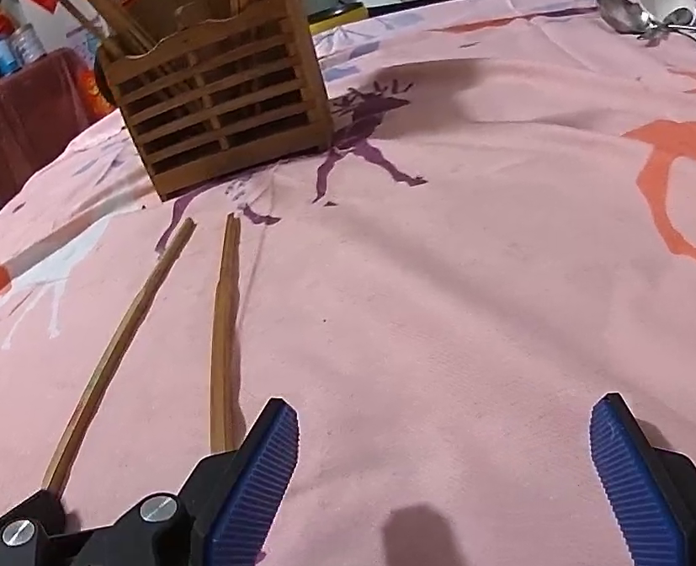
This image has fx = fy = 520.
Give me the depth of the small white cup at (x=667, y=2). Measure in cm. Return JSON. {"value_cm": 42.7}
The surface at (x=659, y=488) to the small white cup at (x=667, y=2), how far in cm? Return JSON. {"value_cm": 58.0}
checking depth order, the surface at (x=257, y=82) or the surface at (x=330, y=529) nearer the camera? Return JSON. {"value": "surface at (x=330, y=529)"}
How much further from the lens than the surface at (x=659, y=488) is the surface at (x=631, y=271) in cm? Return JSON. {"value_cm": 10.1}
